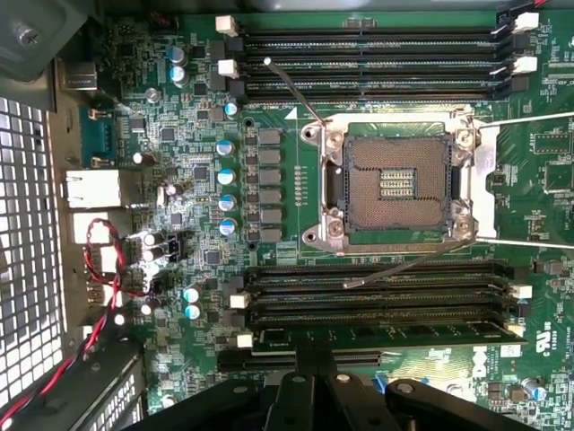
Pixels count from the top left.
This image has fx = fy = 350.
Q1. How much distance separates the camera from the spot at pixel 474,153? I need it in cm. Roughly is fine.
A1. I'd say 19cm.

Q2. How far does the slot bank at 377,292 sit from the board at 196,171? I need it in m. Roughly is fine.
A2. Somewhere around 0.12m.

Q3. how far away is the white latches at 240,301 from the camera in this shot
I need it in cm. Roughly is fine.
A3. Roughly 18cm.

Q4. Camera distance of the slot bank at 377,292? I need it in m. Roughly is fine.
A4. Depth: 0.20m.

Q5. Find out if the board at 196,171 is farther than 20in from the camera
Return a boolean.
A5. false

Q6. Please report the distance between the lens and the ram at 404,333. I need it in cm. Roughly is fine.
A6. 18cm from the camera.

